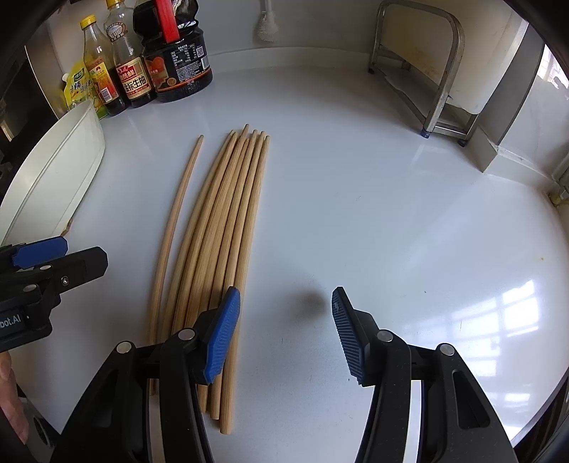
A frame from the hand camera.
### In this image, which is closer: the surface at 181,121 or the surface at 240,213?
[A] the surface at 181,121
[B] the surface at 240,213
B

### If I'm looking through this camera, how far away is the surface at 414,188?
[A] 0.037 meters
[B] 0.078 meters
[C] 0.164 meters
C

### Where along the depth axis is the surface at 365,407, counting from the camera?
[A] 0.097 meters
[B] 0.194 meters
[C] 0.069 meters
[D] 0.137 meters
A

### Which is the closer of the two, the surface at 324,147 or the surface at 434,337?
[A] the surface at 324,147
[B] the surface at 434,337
B

